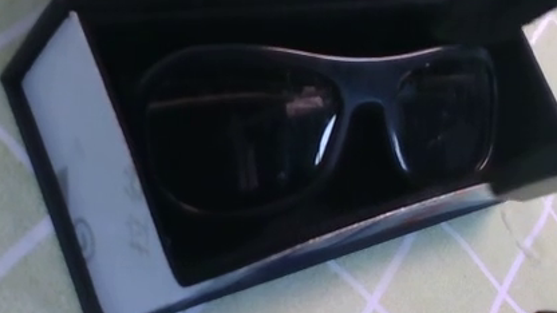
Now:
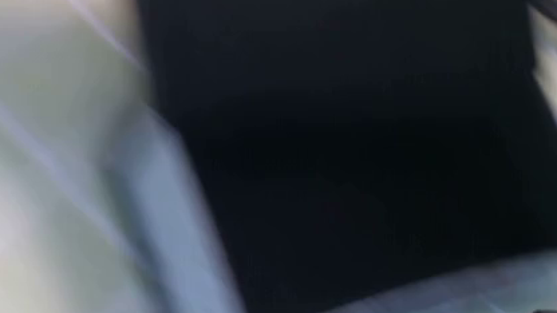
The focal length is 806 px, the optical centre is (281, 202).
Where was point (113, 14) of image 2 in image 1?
out of view
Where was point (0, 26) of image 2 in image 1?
out of view
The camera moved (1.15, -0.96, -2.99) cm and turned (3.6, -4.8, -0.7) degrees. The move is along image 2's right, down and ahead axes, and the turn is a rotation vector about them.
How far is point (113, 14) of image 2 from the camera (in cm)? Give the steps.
In image 1: out of view, so can't triangulate
Depth ≈ 25.6 cm
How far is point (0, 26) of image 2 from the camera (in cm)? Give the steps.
In image 1: out of view, so can't triangulate
Depth ≈ 23.3 cm
